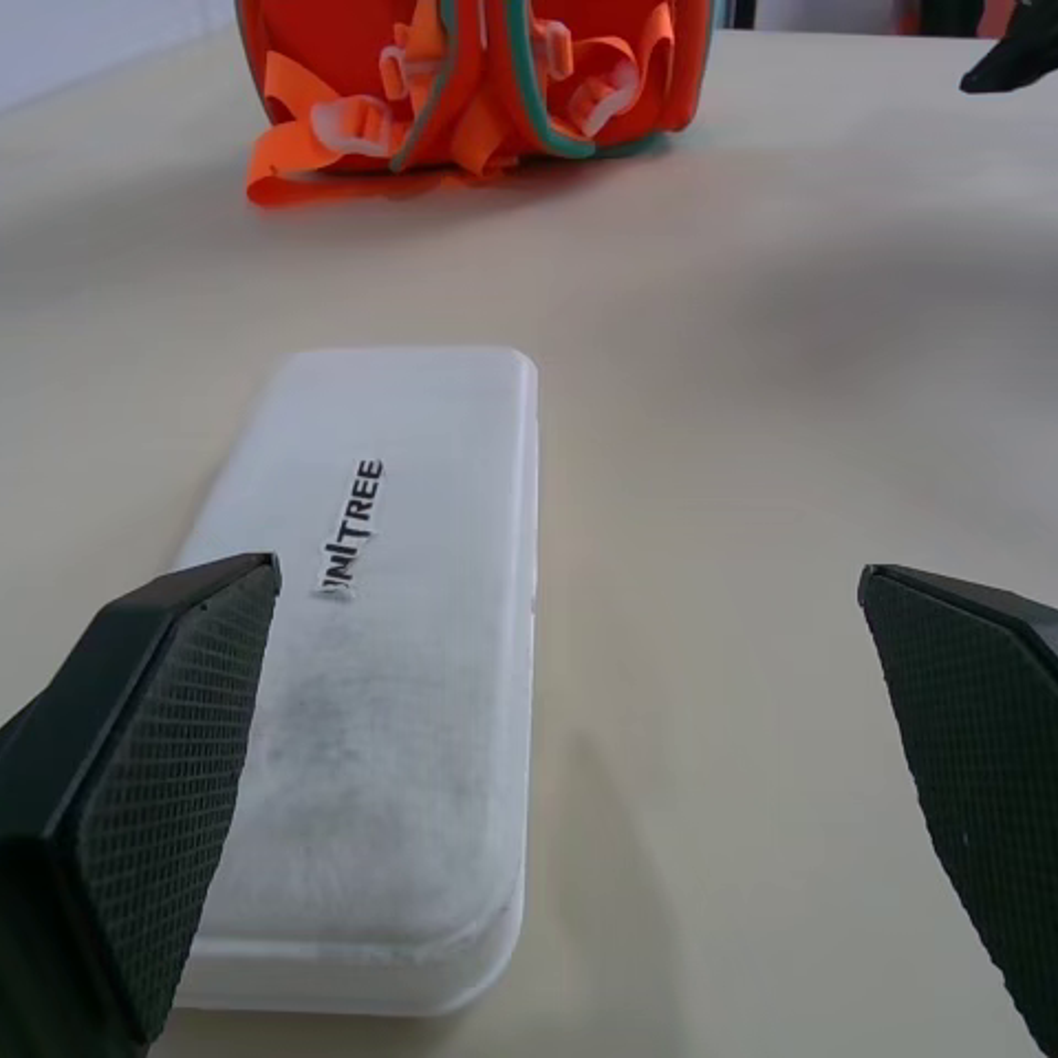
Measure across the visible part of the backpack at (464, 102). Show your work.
True size ≈ 19.8 cm
Endpoints: (263, 102), (697, 102)
Size in the image = 697 - 263 = 434 px
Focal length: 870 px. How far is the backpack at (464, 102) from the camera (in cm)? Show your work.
Depth = focal length · true size / size in the image = 870 · 19.8 / 434 = 39.7 cm
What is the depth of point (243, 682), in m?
0.088
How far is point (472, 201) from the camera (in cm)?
39.6
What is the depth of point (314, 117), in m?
0.385
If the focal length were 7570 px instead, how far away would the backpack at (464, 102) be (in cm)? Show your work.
Depth = focal length · true size / size in the image = 7570 · 19.8 / 434 = 345.4 cm
